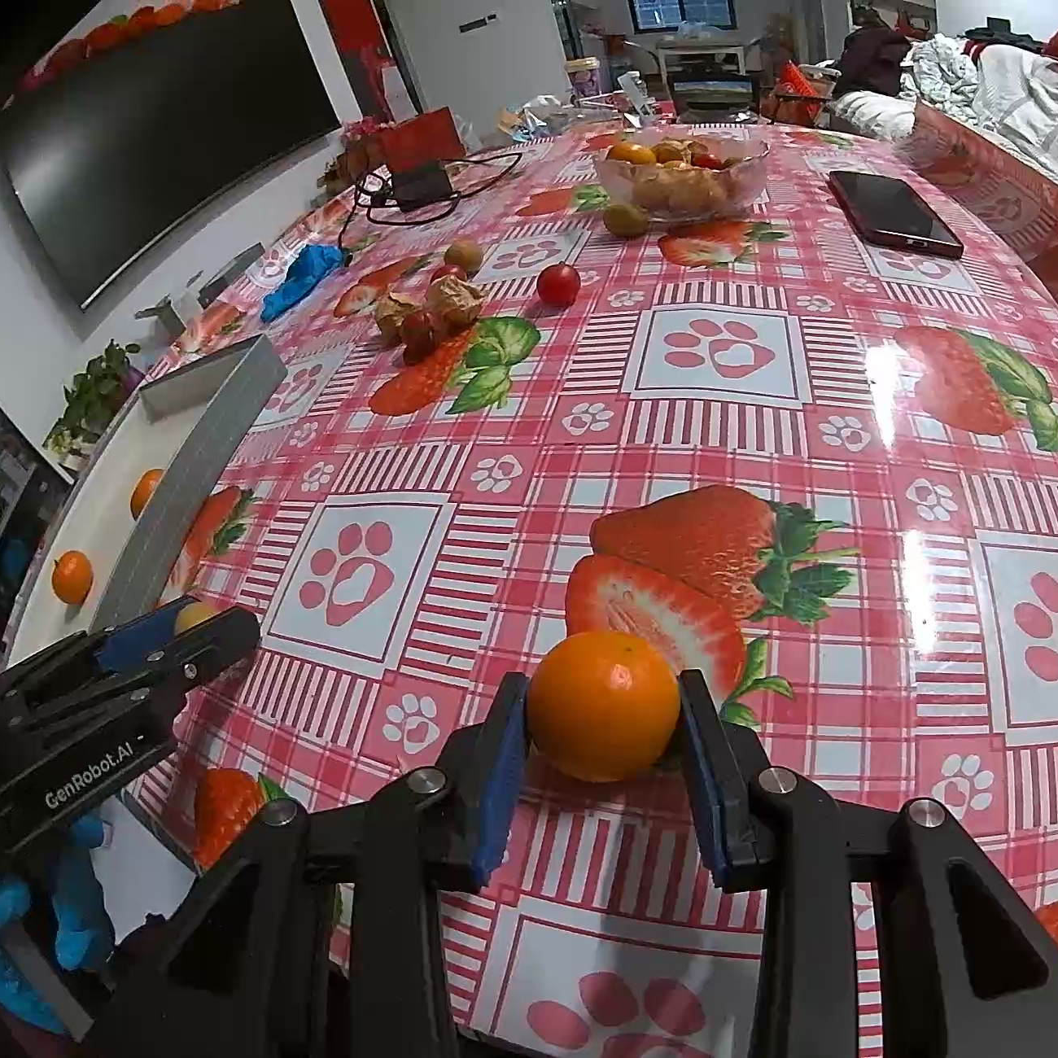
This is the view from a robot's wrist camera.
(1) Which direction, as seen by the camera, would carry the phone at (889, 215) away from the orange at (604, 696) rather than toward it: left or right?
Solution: right
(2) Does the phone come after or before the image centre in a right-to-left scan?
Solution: before
